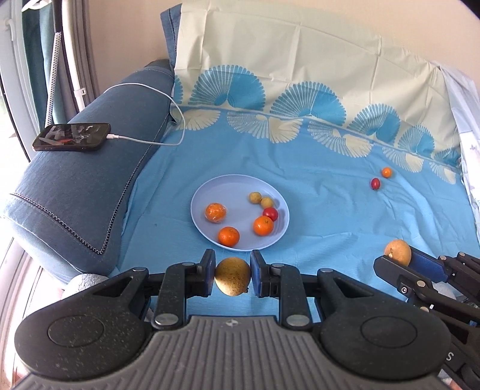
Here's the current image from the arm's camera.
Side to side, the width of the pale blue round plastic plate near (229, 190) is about 196 millimetres.
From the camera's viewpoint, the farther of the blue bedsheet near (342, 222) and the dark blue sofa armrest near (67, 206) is the blue bedsheet.
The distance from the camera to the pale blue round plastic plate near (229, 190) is 487 millimetres.
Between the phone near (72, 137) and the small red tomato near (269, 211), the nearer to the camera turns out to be the phone.
